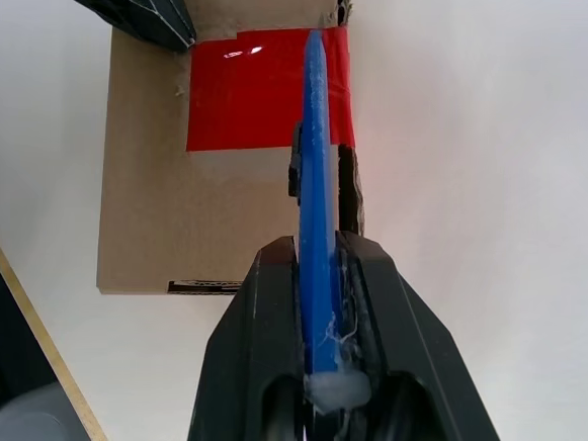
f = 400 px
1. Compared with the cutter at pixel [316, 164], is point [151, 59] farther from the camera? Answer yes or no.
yes
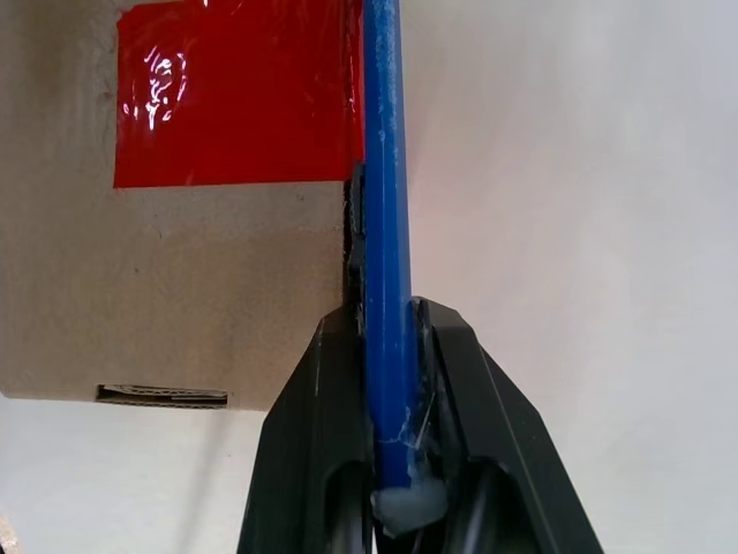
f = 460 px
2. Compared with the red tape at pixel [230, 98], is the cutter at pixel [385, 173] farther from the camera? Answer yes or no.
no
